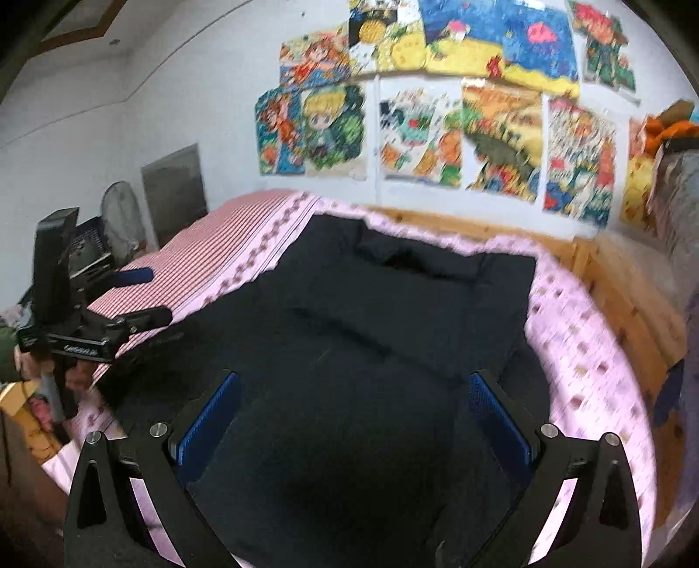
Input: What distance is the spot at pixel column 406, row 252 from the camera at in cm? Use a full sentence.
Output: The spot at pixel column 406, row 252 is at a depth of 49.5cm.
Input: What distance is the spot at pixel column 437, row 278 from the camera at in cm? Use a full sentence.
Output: The spot at pixel column 437, row 278 is at a depth of 45.3cm.
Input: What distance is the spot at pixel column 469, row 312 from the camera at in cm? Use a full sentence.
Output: The spot at pixel column 469, row 312 is at a depth of 37.6cm.
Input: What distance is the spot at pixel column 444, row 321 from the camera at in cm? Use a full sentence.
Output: The spot at pixel column 444, row 321 is at a depth of 35.6cm.
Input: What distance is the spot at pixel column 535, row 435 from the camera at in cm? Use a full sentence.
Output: The spot at pixel column 535, row 435 is at a depth of 6.1cm.
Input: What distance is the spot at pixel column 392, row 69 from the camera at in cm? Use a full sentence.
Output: The spot at pixel column 392, row 69 is at a depth of 62.5cm.
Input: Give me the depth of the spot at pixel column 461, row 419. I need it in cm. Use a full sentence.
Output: By my estimate, the spot at pixel column 461, row 419 is 22.7cm from the camera.
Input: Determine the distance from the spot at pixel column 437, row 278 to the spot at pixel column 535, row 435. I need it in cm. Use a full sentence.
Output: The Euclidean distance from the spot at pixel column 437, row 278 to the spot at pixel column 535, row 435 measures 40.9cm.
